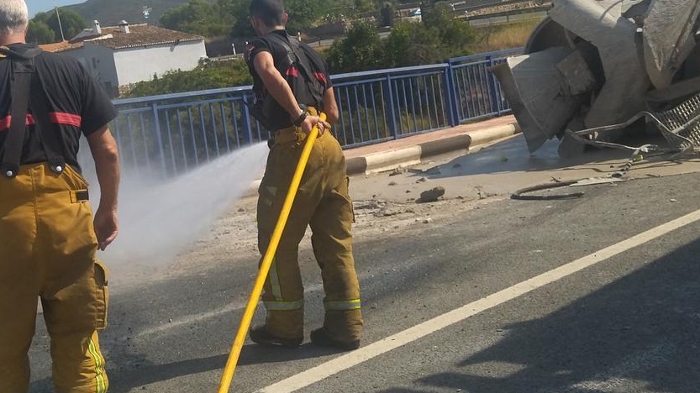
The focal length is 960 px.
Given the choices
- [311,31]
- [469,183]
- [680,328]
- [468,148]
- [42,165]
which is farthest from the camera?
[311,31]

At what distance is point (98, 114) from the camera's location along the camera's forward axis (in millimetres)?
3507

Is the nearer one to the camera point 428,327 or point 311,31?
point 428,327

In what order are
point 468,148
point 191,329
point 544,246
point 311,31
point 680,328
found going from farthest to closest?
point 311,31, point 468,148, point 544,246, point 191,329, point 680,328

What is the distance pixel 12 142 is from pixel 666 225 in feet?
16.5

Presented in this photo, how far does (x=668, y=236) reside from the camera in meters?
6.55

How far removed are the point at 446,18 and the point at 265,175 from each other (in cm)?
2992

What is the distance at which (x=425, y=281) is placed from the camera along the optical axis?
6.15 meters

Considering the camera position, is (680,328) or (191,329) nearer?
(680,328)

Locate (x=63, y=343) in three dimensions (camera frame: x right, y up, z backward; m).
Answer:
(-1.01, -0.52, -3.36)

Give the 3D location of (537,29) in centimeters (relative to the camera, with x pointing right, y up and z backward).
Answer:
(228, 204, -1175)

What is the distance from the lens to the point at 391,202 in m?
9.65

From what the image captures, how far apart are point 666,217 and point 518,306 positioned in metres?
2.39

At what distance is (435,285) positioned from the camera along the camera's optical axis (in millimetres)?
6018

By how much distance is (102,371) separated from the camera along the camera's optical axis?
11.4 ft

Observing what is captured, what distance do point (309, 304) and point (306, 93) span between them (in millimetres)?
1546

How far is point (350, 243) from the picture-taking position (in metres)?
4.95

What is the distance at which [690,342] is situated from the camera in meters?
4.45

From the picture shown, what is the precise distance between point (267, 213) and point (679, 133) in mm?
6245

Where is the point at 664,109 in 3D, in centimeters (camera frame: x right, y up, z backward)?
(339, 94, -1045)

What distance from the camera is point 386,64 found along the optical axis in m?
31.3

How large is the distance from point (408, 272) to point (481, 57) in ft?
36.9

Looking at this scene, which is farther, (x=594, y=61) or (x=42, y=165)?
(x=594, y=61)
